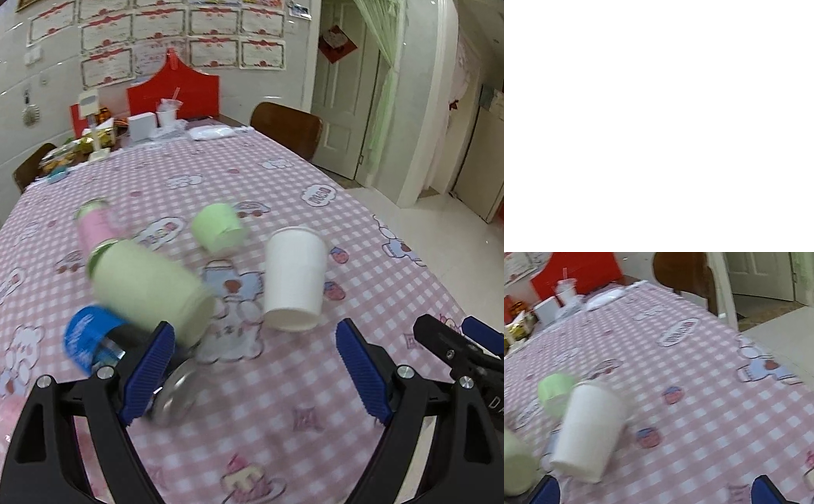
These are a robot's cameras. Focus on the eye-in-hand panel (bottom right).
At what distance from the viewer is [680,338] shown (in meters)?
0.405

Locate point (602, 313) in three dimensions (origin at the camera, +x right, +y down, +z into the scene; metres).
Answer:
(-0.164, -0.192, 0.681)

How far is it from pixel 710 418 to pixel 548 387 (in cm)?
21.8

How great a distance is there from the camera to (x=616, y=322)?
57.0cm

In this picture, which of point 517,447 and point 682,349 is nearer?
point 517,447

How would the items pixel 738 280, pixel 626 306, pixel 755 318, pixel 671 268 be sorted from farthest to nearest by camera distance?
pixel 738 280 → pixel 755 318 → pixel 671 268 → pixel 626 306

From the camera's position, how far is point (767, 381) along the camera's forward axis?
10.31 inches

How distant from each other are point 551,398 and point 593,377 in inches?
4.24

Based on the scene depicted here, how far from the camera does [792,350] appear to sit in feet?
4.721

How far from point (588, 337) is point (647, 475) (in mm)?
429

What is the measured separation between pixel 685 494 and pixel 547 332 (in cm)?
75.6

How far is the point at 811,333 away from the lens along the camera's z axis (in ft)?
4.978

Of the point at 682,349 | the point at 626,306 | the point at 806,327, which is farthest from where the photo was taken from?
the point at 806,327

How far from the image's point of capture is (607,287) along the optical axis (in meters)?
1.003

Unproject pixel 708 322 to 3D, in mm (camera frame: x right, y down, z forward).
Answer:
(88, -99, 414)

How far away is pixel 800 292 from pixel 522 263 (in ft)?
7.039

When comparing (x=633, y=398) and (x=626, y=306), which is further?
(x=626, y=306)

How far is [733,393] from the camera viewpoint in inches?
10.48

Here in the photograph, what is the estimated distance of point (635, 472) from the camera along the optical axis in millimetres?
223

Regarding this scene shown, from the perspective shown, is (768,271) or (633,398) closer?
(633,398)

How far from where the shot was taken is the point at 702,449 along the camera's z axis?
0.220 metres

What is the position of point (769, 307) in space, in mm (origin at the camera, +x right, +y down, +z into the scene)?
(1008, -679, 1994)

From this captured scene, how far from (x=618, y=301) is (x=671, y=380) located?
1.620 ft
